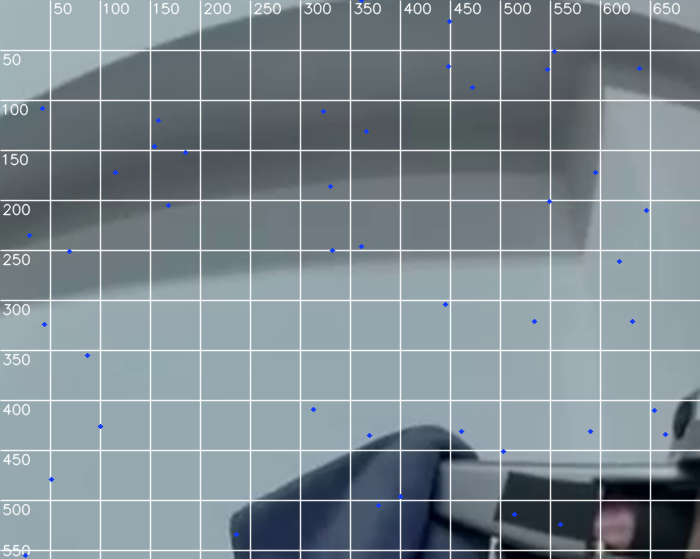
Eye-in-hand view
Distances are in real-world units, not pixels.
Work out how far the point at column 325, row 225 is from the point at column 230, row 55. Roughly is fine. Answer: 180 mm
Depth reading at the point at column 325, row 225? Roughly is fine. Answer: 416 mm
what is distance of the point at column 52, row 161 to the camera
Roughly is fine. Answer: 386 mm
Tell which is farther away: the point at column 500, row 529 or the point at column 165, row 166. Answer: The point at column 165, row 166
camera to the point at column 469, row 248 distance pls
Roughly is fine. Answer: 405 mm
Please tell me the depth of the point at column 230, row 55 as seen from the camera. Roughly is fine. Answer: 334 mm
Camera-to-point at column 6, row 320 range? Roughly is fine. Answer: 390 mm
